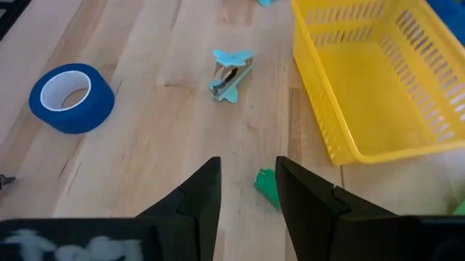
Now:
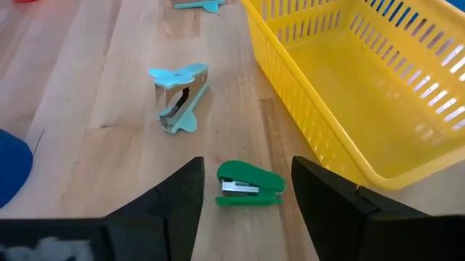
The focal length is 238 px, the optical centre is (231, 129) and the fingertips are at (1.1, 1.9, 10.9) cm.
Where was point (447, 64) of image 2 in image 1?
[444, 88]
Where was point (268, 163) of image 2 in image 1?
[286, 137]
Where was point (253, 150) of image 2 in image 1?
[277, 125]
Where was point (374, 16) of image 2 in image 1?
[400, 38]
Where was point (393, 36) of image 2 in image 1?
[410, 58]
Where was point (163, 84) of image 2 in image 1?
[223, 63]
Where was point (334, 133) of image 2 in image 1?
[338, 123]
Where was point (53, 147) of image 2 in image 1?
[129, 94]
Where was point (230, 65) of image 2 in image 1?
[271, 54]
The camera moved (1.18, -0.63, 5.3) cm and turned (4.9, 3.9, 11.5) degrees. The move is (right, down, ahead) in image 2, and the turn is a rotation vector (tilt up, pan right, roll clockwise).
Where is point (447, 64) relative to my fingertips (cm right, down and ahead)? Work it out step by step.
Match in image 1: (444, 88)
Lens distortion: small
With the camera's turn undone = (444, 88) rotated by (-4.9, -3.9, -11.5) degrees = (404, 73)
Disparity in x = 404 - 447 = -43 px
Pixels from centre = 404 - 231 = 173 px
Depth = (focal length × move right - pixels from centre × move ahead) / disparity = (238 × 1.18 - 173 × 5.3) / (-43) = (280.84 - 916.9) / (-43) = -636.06 / (-43) = 14.8 cm
Right of the camera ≈ 13.6 cm
Down from the camera ≈ -4.1 cm
From the fingertips = (right, down, depth) - fingertips = (13.6, -4.1, 14.8) - (1.1, 1.9, 10.9) = (12.5, -6.0, 3.9) cm
If I closed now, would that point be between the fingertips? no
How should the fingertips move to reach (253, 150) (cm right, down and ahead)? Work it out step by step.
Match in image 1: (277, 125)
Lens distortion: small
With the camera's turn undone = (277, 125) rotated by (-4.9, -3.9, -11.5) degrees = (261, 138)
Disparity in y = 138 - 150 = -12 px
Pixels from centre = 138 - 129 = 9 px
Depth = (focal length × move down - pixels from centre × move ahead) / disparity = (238 × (-0.63) - 9 × 5.3) / (-12) = (-149.94 - 47.7) / (-12) = -197.64 / (-12) = 16.5 cm
Right of the camera = (x - centre x) × depth / focal length = (253 - 231) × 16.5 / 238 = 1.5 cm
Down from the camera = (y - centre y) × depth / focal length = (150 - 129) × 16.5 / 238 = 1.5 cm
From the fingertips = (right, down, depth) - fingertips = (1.5, 1.5, 16.5) - (1.1, 1.9, 10.9) = (0.4, -0.4, 5.6) cm
If I closed now, would that point be between the fingertips? no
